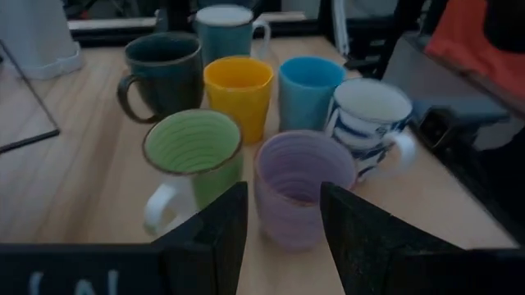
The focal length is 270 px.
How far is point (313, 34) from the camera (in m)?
0.70
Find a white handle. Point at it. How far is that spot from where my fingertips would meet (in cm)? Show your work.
Where the fingertips would meet: pixel (289, 196), depth: about 11.0 cm
White handle: pixel (166, 197), depth: about 21.0 cm
Ahead = object depth - fingertip depth = 21.0 - 11.0 = 10.0 cm
Right of the fingertips: about -8.7 cm
Down from the fingertips: about 1.9 cm
Distance = sqrt(ahead^2 + right^2 + down^2) = sqrt(10.0^2 + (-8.7)^2 + 1.9^2) = 13.4 cm
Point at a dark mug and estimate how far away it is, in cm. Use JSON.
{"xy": [162, 53], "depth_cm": 38.2}
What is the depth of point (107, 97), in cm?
45.9
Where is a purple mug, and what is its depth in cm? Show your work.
Position in the image: (301, 159)
Opposite edges: (266, 233), (324, 136)
Size in pixels = sqrt((324 - 266)^2 + (233 - 136)^2) = 113 px
True size: about 10.6 cm
Depth = focal length * true size / size in pixels = 270 * 10.6 / 113 = 25.3 cm
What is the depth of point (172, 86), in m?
0.34
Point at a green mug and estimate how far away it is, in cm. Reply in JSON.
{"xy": [192, 143], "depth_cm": 27.1}
